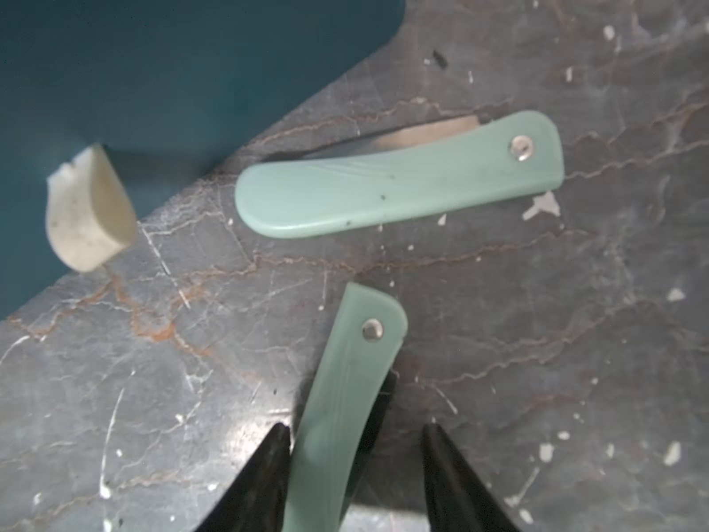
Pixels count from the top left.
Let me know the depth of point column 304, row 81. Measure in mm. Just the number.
90
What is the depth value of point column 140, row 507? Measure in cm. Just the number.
10.9
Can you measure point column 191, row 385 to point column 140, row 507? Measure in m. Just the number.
0.047
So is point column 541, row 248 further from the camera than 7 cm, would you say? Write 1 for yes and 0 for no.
1
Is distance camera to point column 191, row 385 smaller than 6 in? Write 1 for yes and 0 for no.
1
